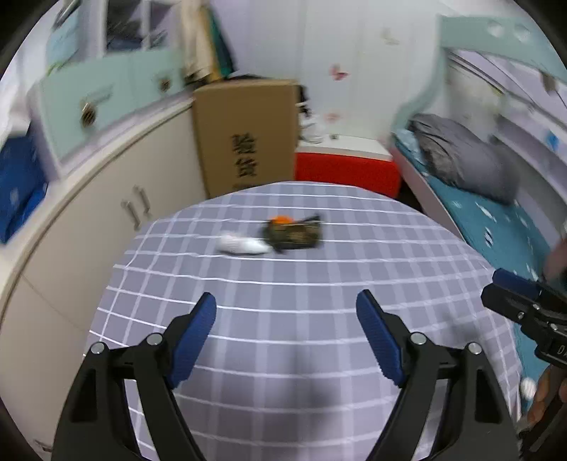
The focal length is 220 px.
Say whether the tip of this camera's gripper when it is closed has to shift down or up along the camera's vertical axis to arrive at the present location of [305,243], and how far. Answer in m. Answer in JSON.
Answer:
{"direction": "up", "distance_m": 0.027}

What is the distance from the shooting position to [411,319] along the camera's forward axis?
0.656 feet

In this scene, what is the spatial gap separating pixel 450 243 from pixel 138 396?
462 mm

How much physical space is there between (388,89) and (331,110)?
1.609 feet

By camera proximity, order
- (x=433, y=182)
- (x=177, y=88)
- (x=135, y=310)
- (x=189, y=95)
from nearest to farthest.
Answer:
(x=135, y=310)
(x=177, y=88)
(x=189, y=95)
(x=433, y=182)

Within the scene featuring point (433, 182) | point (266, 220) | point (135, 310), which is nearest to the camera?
point (135, 310)

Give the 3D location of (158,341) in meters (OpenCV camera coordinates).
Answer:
(-0.049, 0.040, 0.067)

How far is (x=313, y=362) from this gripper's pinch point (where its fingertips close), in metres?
0.09

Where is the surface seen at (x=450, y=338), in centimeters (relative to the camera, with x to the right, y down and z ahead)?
(19.0, 11.6, 17.7)

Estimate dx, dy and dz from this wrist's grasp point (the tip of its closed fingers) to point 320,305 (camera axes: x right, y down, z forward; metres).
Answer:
(0.036, 0.036, 0.086)

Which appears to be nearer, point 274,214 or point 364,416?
point 364,416

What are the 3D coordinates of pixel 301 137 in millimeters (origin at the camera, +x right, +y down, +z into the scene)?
(108, -667, 1347)

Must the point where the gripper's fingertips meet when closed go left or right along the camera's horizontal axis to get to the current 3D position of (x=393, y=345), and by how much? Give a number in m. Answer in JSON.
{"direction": "right", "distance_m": 0.042}

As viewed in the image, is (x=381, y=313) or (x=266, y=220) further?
(x=266, y=220)

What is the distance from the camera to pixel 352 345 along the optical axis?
0.18 metres

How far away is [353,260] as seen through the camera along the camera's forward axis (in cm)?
25.9

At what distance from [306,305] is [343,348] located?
0.194ft

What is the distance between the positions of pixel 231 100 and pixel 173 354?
923 mm

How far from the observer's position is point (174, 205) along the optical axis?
0.78 m

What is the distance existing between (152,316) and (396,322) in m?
0.23

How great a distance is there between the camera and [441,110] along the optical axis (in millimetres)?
1199

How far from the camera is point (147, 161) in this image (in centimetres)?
56.3

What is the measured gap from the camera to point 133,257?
0.818ft

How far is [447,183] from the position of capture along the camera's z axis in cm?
99.3

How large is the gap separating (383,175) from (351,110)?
0.54 m

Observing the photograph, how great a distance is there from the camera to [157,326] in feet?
0.62

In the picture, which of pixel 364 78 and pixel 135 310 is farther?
pixel 364 78
